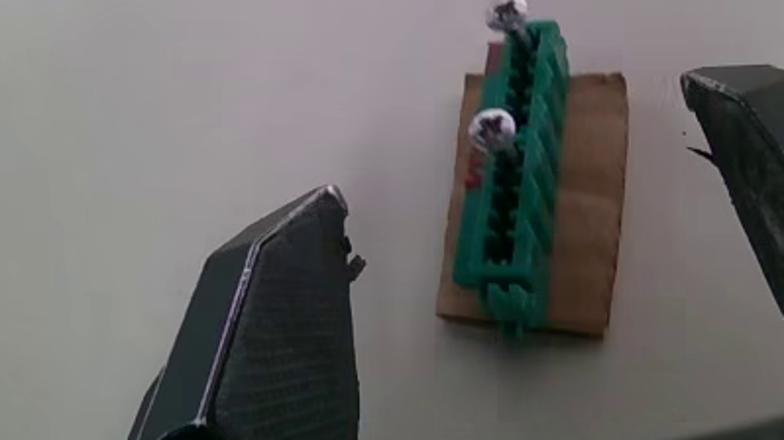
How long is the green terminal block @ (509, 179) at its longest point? 4.7 centimeters
